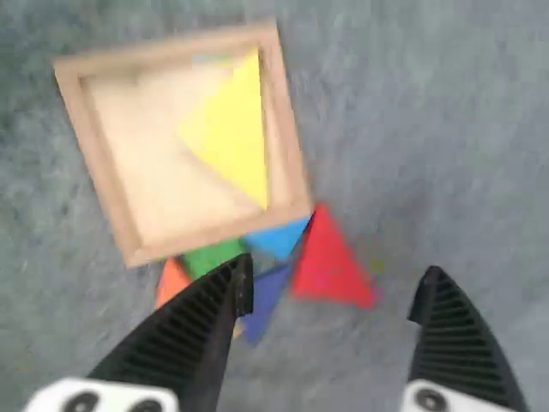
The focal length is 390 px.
1. The yellow triangle at pixel x=230, y=138 — depth?
234 millimeters.
2. Checking: how far is the yellow triangle at pixel x=230, y=138 from the square wooden tray at pixel x=287, y=129?
37 millimeters.
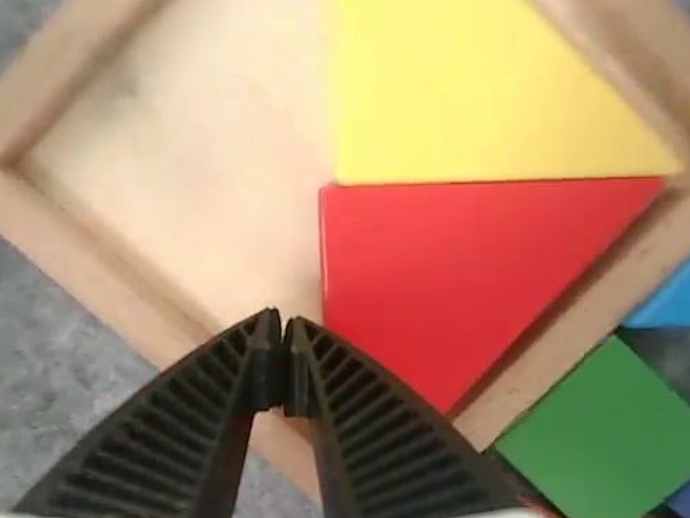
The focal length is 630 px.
3. The green square at pixel x=602, y=435 — depth?
144 millimeters.
4. Checking: how far is the green square at pixel x=602, y=435 from the red triangle at pixel x=457, y=273?
49 millimeters.
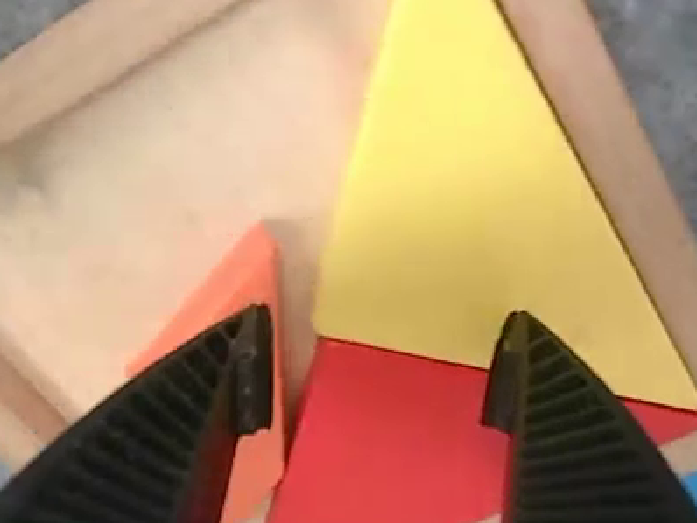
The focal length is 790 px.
5. The large yellow triangle at pixel x=475, y=191 — depth?
129 millimeters.
6. Checking: how far is the surface at x=412, y=84 from the large yellow triangle at pixel x=475, y=191?
21 millimeters.
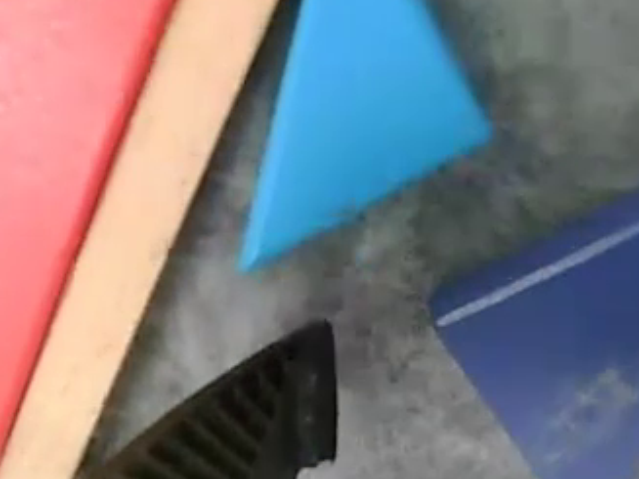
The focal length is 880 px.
7. The dark blue triangle at pixel x=614, y=317 — depth?
114 millimeters.
8. Checking: how far is the dark blue triangle at pixel x=614, y=317 from the light blue triangle at pixel x=358, y=81?
46 millimeters.
